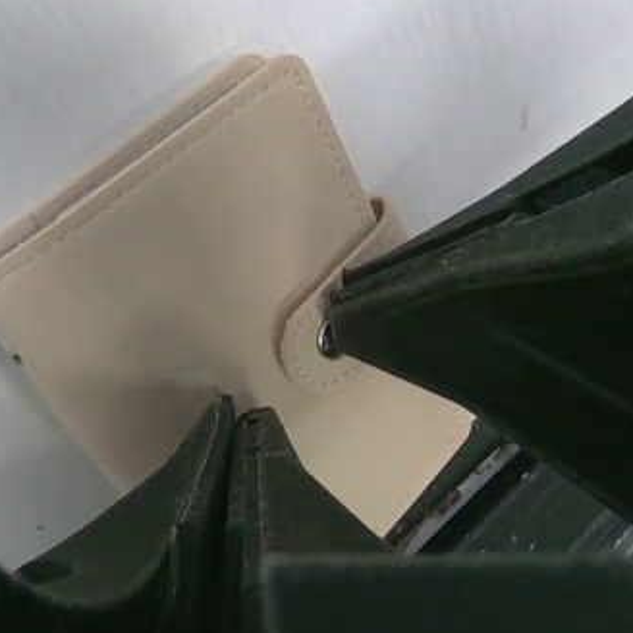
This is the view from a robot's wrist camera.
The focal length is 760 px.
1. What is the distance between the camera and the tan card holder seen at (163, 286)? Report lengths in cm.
14.2 centimetres
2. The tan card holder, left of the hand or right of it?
left
